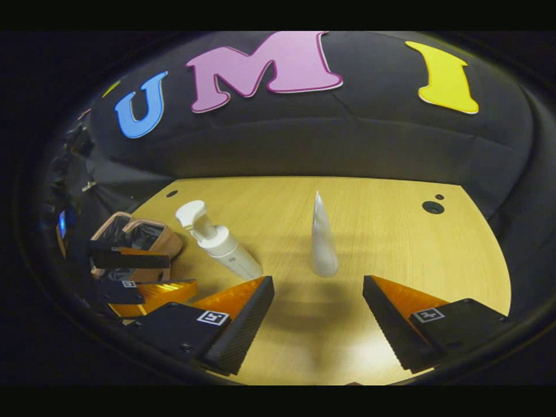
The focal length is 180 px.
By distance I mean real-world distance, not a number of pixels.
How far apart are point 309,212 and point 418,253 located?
22.5cm

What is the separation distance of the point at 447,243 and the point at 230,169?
634 mm

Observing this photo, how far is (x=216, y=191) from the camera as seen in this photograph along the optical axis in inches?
20.42

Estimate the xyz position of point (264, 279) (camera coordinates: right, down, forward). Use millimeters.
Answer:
(-14, 67, 137)

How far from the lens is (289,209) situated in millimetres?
368

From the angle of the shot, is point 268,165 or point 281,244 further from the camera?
point 268,165

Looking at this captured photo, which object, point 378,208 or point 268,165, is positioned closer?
point 378,208

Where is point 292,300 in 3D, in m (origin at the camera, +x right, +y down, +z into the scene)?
(0.014, 0.139, 0.206)

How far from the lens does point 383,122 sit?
0.269 metres

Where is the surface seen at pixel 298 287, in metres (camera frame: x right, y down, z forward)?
(0.024, 0.124, 0.220)

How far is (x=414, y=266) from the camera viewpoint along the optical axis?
188 millimetres

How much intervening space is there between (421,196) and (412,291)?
1.143ft

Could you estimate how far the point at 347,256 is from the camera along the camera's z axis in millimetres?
244

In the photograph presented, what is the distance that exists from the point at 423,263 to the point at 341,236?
152 millimetres

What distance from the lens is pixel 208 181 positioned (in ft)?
1.999

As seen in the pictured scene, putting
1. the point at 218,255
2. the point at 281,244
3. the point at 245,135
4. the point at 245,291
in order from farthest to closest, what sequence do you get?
the point at 245,135
the point at 281,244
the point at 218,255
the point at 245,291

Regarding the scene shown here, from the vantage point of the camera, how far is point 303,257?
0.262 m

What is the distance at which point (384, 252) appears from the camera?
0.227 meters

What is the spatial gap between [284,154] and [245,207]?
18.7cm

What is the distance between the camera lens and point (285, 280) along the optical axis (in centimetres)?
23.5

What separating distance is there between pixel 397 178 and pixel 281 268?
1.245ft

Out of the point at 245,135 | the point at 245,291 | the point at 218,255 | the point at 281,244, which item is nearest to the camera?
the point at 245,291

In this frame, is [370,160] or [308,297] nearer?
[308,297]
